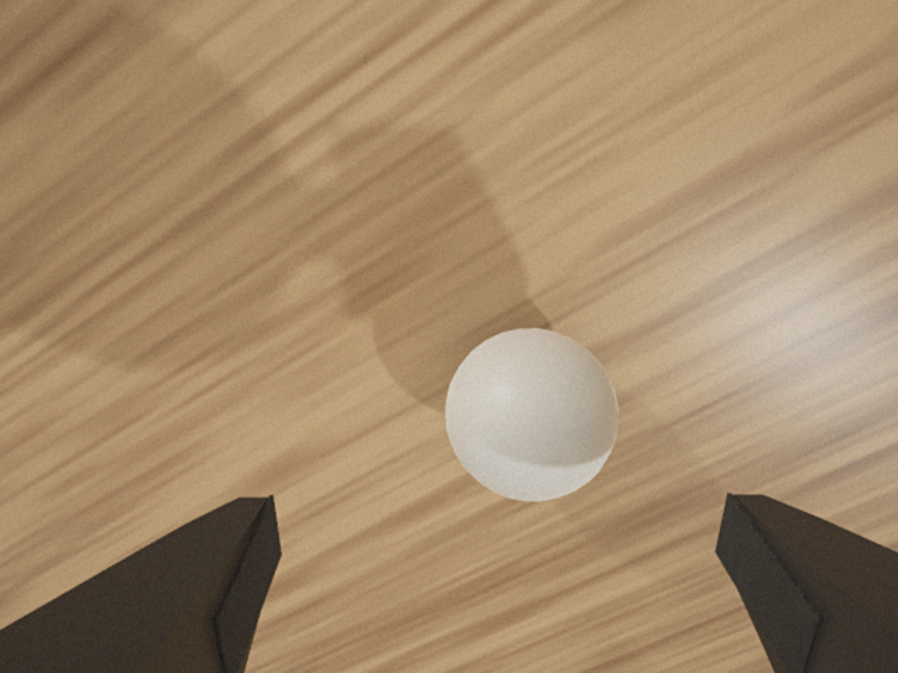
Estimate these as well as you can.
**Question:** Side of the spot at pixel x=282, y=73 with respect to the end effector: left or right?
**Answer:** Left.

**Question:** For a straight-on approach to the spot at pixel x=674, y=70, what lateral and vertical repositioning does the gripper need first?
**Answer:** Right: 4 cm, up: 8 cm.

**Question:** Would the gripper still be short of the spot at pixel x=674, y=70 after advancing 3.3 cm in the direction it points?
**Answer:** Yes.

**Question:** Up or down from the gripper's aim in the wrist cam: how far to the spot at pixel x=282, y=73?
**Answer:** Up: 8 cm.

